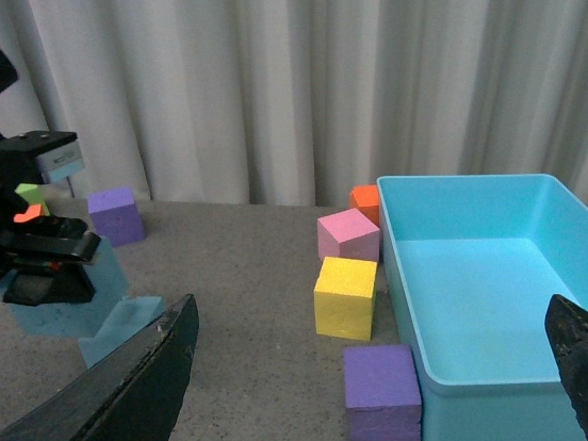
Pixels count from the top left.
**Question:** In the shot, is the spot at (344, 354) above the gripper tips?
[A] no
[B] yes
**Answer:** [A]

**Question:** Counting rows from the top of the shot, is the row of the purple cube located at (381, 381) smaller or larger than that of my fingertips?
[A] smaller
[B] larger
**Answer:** [B]

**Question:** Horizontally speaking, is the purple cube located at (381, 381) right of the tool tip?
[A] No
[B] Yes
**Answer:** [B]

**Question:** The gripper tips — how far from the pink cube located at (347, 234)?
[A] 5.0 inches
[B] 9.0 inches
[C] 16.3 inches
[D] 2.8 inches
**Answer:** [C]

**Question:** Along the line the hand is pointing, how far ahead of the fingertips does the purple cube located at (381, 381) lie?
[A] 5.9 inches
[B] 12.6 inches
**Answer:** [A]

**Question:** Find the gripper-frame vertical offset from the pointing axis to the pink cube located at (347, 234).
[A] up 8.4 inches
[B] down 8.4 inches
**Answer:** [B]

